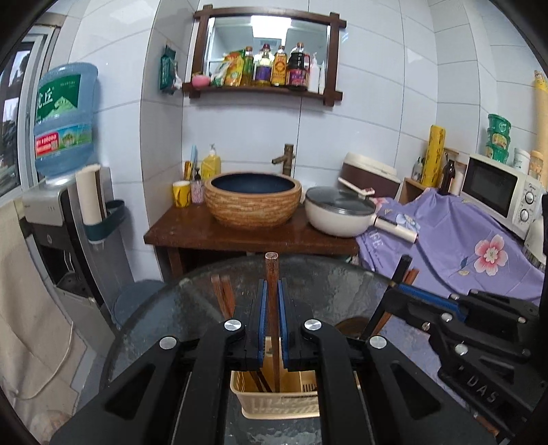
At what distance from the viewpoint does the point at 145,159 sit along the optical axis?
62.8 centimetres

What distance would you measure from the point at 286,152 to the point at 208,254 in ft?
1.877

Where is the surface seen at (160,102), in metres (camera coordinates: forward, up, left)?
(0.632, 0.508, 0.450)

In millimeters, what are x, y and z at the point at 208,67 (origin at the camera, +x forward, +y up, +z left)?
(783, 819, 326)

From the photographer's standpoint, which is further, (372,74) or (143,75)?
(372,74)

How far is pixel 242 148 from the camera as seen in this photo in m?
0.989

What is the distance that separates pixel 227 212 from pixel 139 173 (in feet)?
1.179

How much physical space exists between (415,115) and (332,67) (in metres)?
0.580

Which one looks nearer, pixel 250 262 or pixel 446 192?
pixel 250 262

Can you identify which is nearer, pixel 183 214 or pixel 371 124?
pixel 183 214

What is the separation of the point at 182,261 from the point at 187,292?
1.093 feet

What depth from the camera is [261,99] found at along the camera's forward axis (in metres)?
0.879

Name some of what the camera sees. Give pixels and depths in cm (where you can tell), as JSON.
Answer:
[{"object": "brown chopstick", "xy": [271, 273], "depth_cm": 13.4}, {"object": "round glass tabletop", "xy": [164, 307]}, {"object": "basket", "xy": [280, 404], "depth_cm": 17.2}]

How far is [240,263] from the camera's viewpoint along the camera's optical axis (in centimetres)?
59.1

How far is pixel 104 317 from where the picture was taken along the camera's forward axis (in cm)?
57.1

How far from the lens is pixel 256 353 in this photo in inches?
2.66

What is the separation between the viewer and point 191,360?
2.48 inches

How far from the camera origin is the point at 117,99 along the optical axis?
481 millimetres
